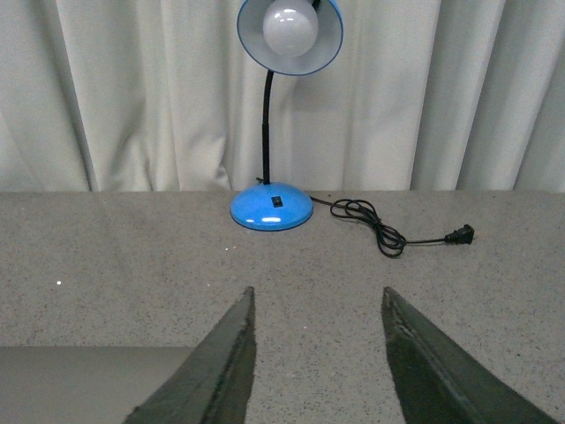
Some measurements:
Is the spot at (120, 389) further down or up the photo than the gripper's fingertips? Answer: down
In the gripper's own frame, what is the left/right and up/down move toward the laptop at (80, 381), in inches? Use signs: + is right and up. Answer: [-7.8, -9.0]
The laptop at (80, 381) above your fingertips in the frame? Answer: no
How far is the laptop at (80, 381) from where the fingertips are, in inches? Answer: 13.0
